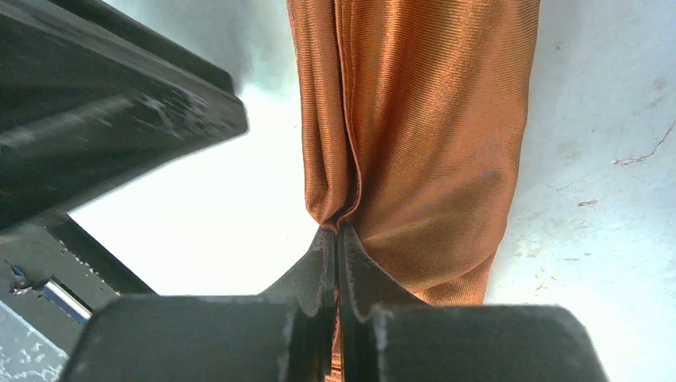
**Question:** lateral delta fingertips to the cloth located at (414, 67)
I need it in inches. No need to be exact. Answer in JSON. Positive means left.
**Answer:** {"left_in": -1}

**Question:** lateral delta fingertips to the long thin scratch located at (622, 162)
I need it in inches. No need to be exact. Answer in JSON. Use signs: + is left.
**Answer:** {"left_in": -4}

**Question:** From the tips of the fingers, how far forward along the approach axis is the cloth located at (414, 67), in inches? No need to be exact. Answer in JSON.
**Answer:** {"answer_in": 1}

